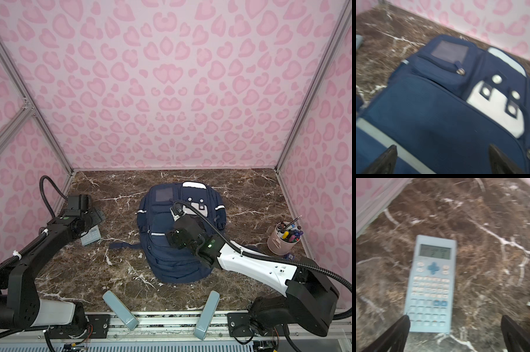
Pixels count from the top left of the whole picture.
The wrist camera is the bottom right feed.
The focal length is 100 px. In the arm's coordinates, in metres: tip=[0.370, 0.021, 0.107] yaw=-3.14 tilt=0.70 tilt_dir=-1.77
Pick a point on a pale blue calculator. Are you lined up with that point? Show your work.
Pale blue calculator: pixel (431, 283)
Going straight down, the gripper lands at: (445, 306)
Error right in the picture ≈ -0.027 m
Error up in the picture ≈ 0.037 m
Picture right, in the arm's axes = (cos(yaw), sin(yaw)) = (cos(-3.14), sin(-3.14)) = (-1.000, -0.002)
Picture up, in the arm's axes = (-sin(yaw), cos(yaw)) = (0.002, -1.000)
Move = error right · picture right + error up · picture up = -0.027 · (-1.000, -0.002) + 0.037 · (0.002, -1.000) = (0.027, -0.037) m
New position = tip + move = (0.370, 0.021) + (0.027, -0.037) = (0.397, -0.016) m
Distance to move = √(0.027² + (-0.037)²) = 0.046 m
Lined up (within 0.02 m)? 0.046 ≥ 0.02, so no
